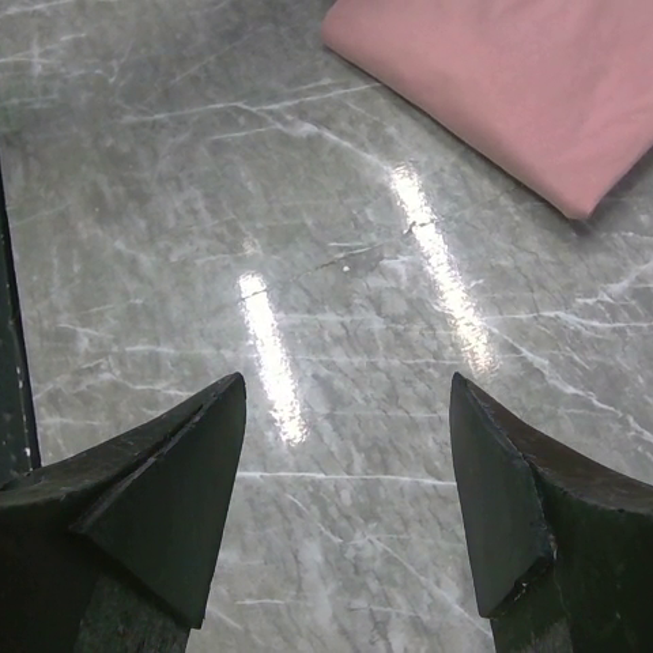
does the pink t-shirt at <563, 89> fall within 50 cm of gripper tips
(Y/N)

Y

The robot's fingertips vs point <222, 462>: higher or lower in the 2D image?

higher

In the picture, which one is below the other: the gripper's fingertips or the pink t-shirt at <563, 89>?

the gripper's fingertips

